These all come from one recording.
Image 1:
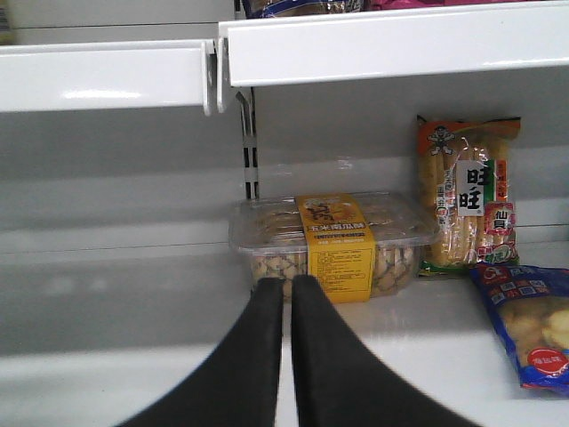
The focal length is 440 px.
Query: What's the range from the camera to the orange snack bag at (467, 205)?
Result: ~55.2 cm.
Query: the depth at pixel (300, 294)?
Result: ~10.2 cm.
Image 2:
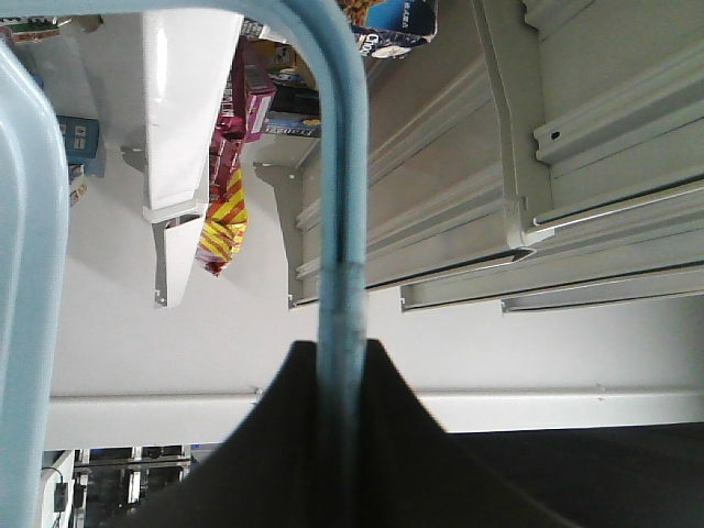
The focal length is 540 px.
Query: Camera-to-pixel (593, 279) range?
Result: ~80.9 cm.
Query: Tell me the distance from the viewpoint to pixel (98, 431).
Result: ~124.3 cm.
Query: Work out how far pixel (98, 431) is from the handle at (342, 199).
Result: ~134.4 cm.
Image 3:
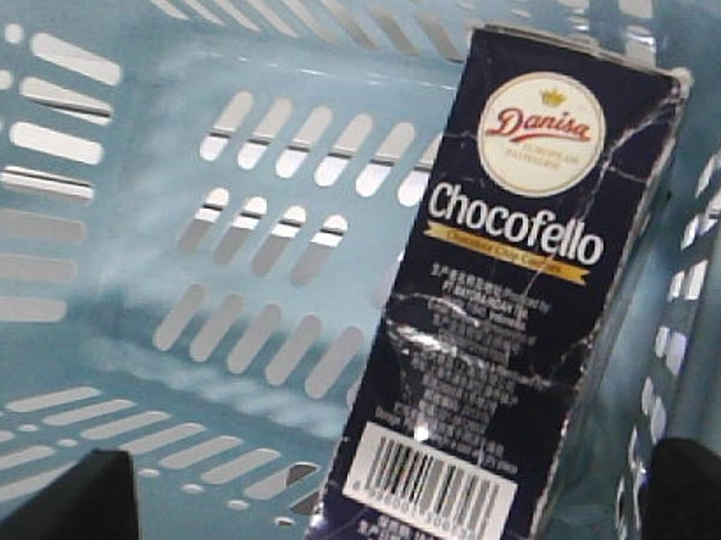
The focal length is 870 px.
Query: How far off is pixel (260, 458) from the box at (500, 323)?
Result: ~17.7 cm.
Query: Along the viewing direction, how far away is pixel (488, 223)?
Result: ~16.8 cm.
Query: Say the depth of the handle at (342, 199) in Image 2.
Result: ~10.5 cm.
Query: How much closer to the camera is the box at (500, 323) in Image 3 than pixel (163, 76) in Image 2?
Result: 3.7 cm.
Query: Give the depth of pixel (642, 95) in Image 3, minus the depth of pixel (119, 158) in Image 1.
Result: -43.6 cm.
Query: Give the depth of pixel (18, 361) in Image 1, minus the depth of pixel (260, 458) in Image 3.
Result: 13.2 cm.
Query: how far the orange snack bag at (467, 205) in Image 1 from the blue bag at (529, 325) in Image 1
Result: ~17.4 cm.
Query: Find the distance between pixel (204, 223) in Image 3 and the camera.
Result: ~36.6 cm.
